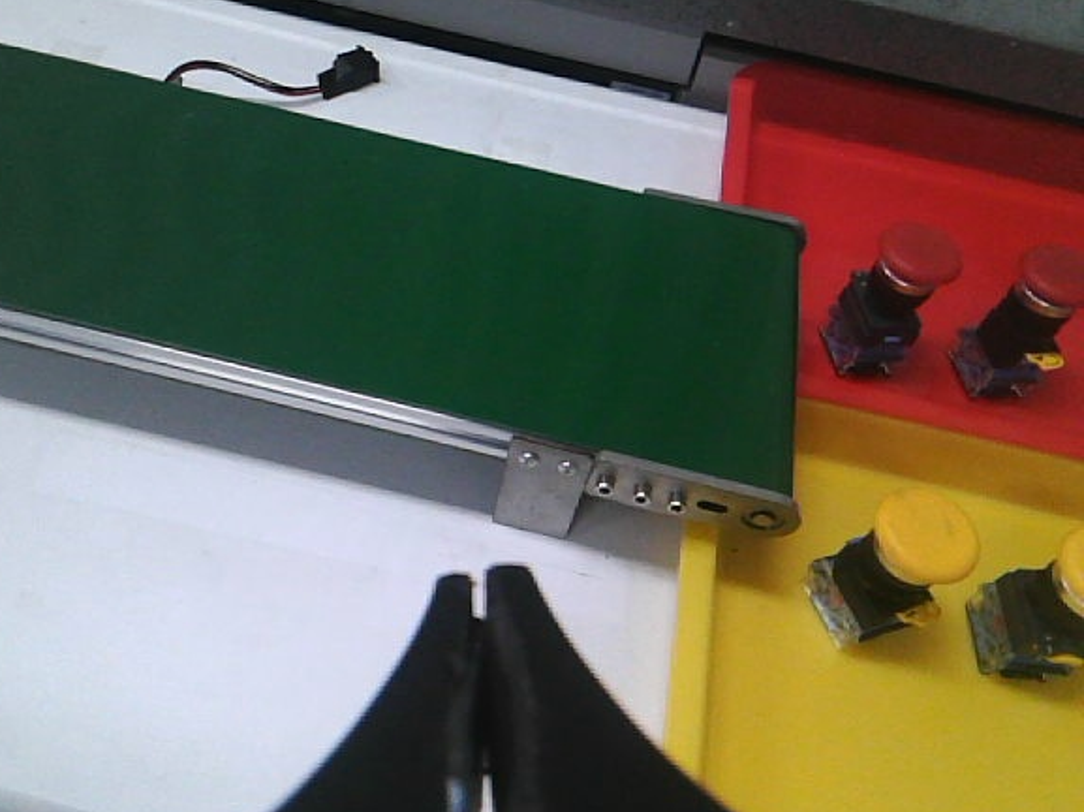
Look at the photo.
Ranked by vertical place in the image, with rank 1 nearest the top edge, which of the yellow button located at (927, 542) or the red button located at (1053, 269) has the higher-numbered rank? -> the yellow button
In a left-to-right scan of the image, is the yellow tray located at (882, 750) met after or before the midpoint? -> after
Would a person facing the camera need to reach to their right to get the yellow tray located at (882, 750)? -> no
